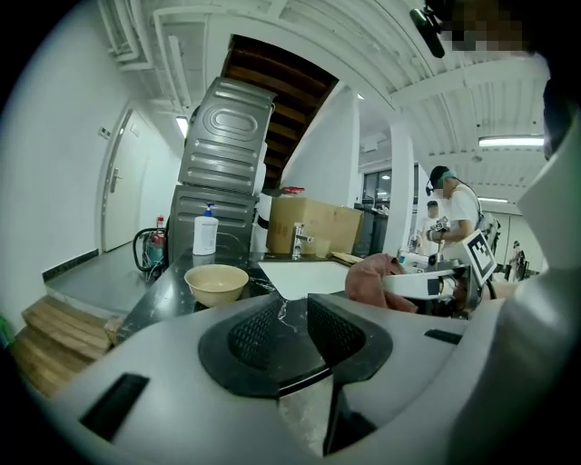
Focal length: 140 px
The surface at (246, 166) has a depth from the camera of 2.7 ft.
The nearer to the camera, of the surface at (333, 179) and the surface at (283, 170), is the surface at (333, 179).
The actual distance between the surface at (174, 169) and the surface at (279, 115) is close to 10.7 ft.
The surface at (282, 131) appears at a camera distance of 5.8 ft.
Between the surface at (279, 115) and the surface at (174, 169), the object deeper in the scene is the surface at (174, 169).
